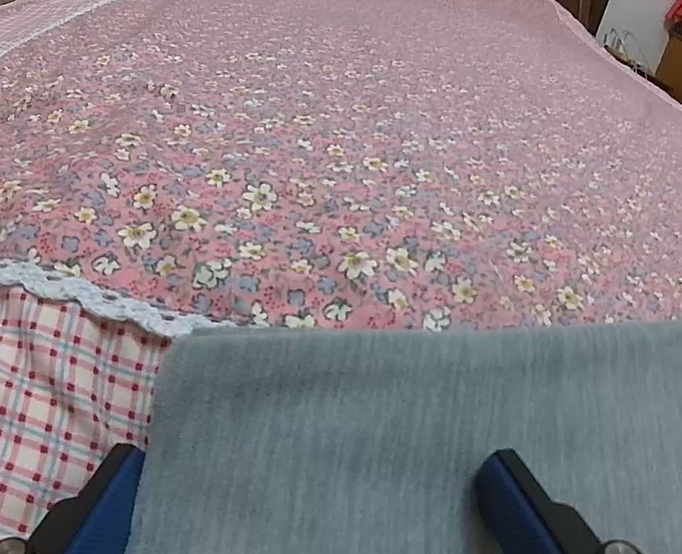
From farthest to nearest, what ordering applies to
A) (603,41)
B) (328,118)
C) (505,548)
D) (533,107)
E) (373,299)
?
(603,41), (533,107), (328,118), (373,299), (505,548)

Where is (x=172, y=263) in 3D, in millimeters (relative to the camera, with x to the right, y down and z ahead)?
(-50, -5, 138)

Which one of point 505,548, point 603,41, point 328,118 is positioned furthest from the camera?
point 603,41

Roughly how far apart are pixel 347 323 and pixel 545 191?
0.521ft

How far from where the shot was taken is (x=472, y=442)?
0.354 ft

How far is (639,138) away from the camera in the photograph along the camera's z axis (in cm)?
42.3

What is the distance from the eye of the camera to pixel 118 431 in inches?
3.99

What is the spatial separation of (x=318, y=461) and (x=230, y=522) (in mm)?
23

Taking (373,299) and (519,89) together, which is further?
(519,89)

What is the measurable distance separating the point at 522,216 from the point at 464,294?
0.075 meters

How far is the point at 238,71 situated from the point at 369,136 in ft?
0.336

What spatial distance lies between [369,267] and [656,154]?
1.331 ft

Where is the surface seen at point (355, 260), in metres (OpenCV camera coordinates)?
(0.005, -0.005, 0.156)

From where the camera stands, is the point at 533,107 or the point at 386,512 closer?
the point at 386,512

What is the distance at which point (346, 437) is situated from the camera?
10.3 centimetres

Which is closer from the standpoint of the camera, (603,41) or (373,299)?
(373,299)

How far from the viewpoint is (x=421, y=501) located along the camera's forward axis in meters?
0.096

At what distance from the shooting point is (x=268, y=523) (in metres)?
0.087

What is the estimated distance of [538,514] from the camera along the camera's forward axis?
0.079 m

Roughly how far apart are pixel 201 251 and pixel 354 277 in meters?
0.048

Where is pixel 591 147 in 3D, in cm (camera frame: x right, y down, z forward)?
(19.3, -10.2, 33.0)

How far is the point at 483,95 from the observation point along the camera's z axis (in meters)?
0.353

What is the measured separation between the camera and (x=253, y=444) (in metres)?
0.099
